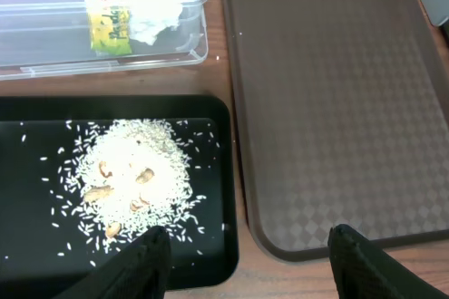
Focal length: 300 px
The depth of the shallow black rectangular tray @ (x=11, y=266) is 269 mm.
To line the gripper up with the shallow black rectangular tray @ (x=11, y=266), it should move 218 mm left and 154 mm down.
